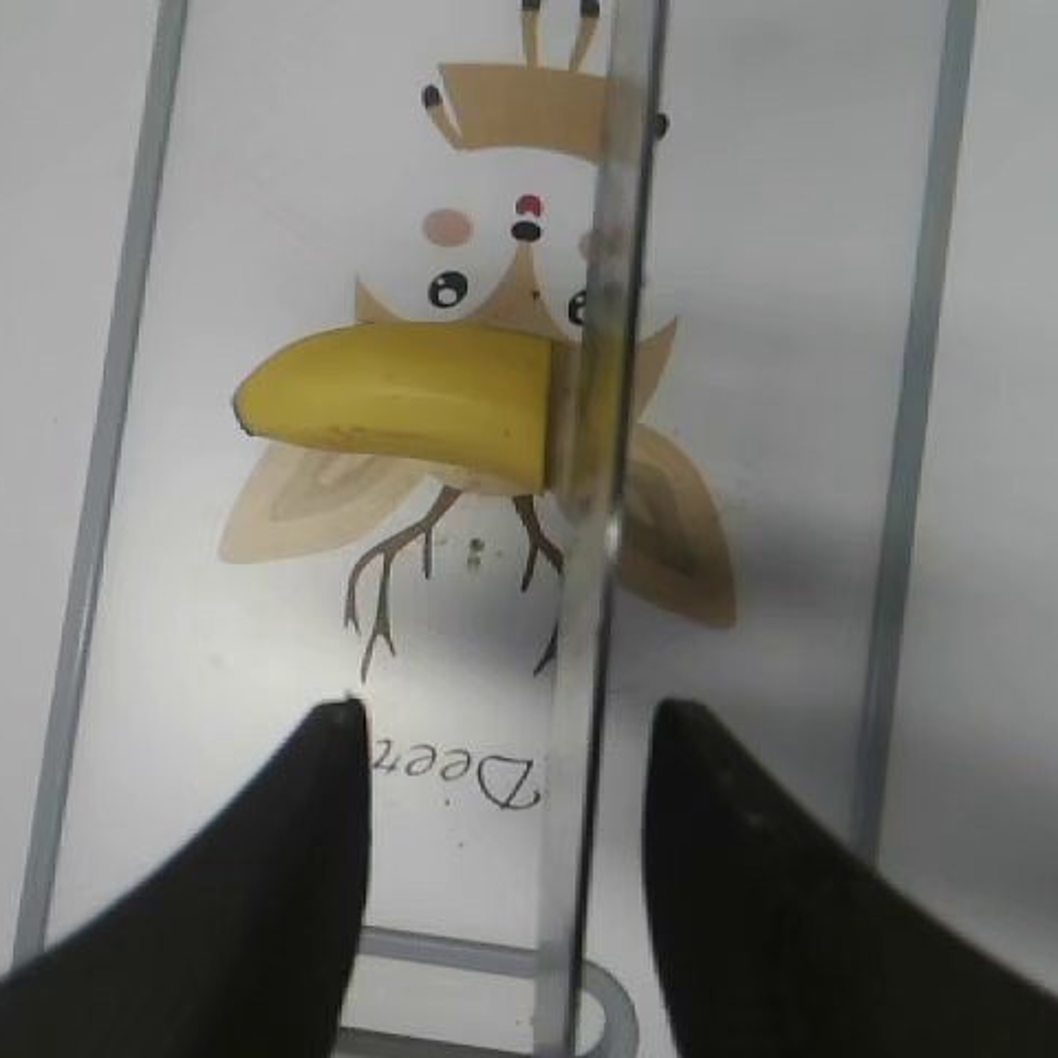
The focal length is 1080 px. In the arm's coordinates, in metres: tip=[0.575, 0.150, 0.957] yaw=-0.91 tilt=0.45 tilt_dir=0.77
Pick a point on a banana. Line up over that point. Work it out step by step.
Banana: at (452, 395)
Where the gripper would land: (524, 661)
Gap right in the picture ≈ -0.017 m
Gap up in the picture ≈ 0.066 m
Picture right, in the arm's axes = (cos(yaw), sin(yaw)) = (cos(-0.91), sin(-0.91)) = (0.614, -0.790)
Picture up, in the arm's axes = (-sin(yaw), cos(yaw)) = (0.790, 0.614)
Move = gap right * picture right + gap up * picture up = -0.017 * (0.614, -0.790) + 0.066 * (0.790, 0.614) = (0.042, 0.054) m
New position = tip + move = (0.575, 0.150) + (0.042, 0.054) = (0.617, 0.204) m
Distance to move = sqrt(0.042^2 + 0.054^2) = 0.068 m
Lined up already (within 0.02 m)? 0.068 >= 0.02, so no
